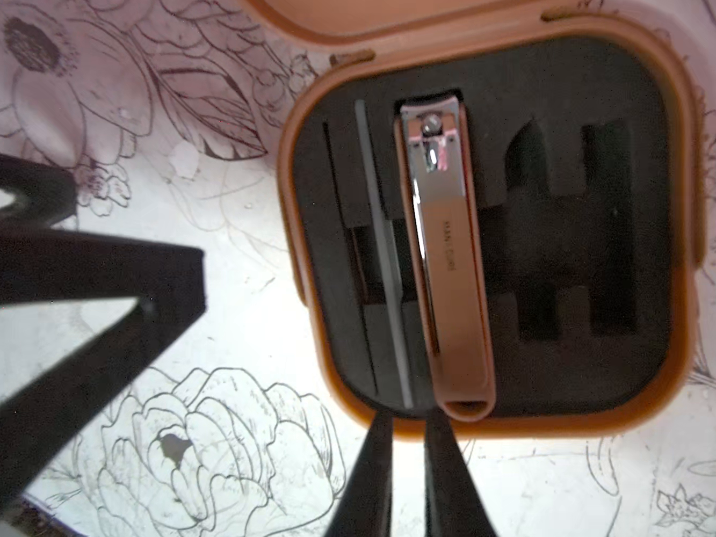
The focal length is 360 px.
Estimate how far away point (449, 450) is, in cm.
7.8
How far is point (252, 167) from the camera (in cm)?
12.4
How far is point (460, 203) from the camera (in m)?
0.10
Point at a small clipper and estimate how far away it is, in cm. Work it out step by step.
Location: (432, 139)
Edges: (428, 103), (465, 420)
Span in pixels = √((465 − 428)² + (420 − 103)²) = 319 px
True span ≈ 8.8 cm
Distance from the camera = focal length × true span / span in pixels = 360 × 8.8 / 319 = 9.9 cm
